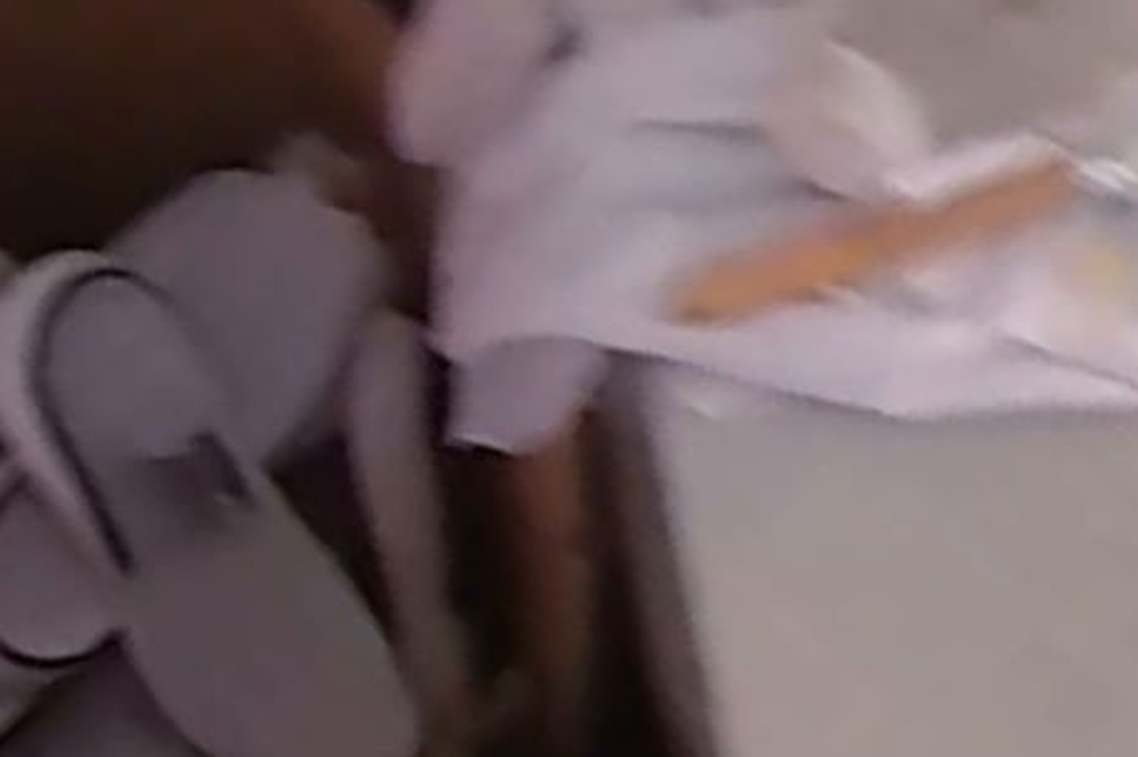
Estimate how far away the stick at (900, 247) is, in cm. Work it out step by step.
Edge pixels: (671, 307), (1083, 180)
Physical size ≈ 11.6 cm
Apparent size = √((1083 - 671)² + (307 - 180)²) = 431 px
Focal length ≈ 1910 px
Distance = focal length × physical size / apparent size = 1910 × 11.6 / 431 = 51.4 cm
